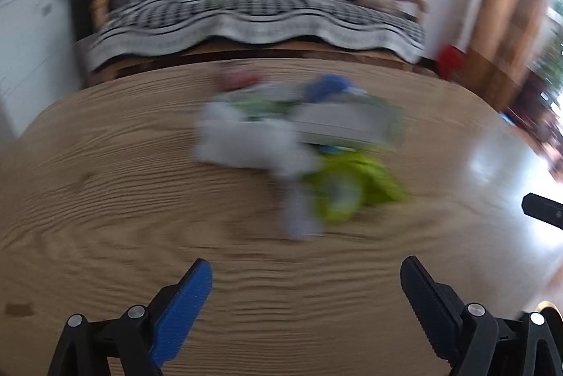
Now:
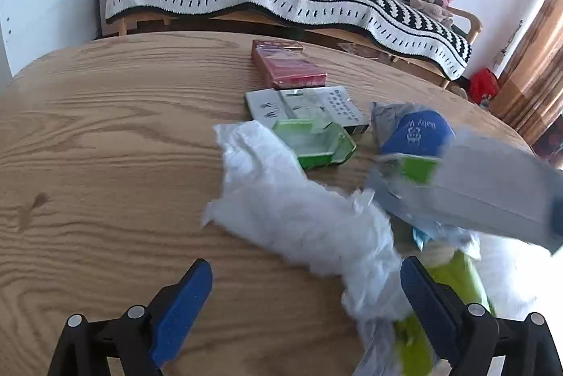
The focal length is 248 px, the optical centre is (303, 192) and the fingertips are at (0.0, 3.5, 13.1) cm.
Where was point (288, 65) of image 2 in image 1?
[241, 75]
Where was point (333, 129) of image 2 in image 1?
[272, 105]
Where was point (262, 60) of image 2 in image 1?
[223, 75]
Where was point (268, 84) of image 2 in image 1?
[228, 89]
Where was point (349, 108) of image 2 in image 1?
[285, 92]
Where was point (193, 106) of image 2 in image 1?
[184, 110]
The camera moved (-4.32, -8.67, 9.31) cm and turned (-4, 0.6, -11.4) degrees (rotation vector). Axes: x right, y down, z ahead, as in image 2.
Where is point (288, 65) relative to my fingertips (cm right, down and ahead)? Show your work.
In image 1: (241, 75)
Lens distortion: too large to triangulate
Depth by eye ≈ 21.8 cm
Right of the camera ≈ -1.5 cm
Down from the camera ≈ -12.2 cm
Offset = (right, down, depth) − fingertips = (-1.5, -12.2, 21.8) − (0.0, 3.5, 13.1) = (-1.5, -15.7, 8.7) cm
Between the fingers? no
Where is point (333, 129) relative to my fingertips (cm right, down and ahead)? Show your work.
In image 1: (272, 105)
Lens distortion: too large to triangulate
Depth by eye ≈ 18.6 cm
Right of the camera = (x − centre x) × depth ÷ focal length = (333 − 303) × 18.6 ÷ 248 = 2.2 cm
Down from the camera = (y − centre y) × depth ÷ focal length = (129 − 192) × 18.6 ÷ 248 = -4.7 cm
Offset = (right, down, depth) − fingertips = (2.2, -4.7, 18.6) − (0.0, 3.5, 13.1) = (2.2, -8.2, 5.5) cm
Between the fingers? no
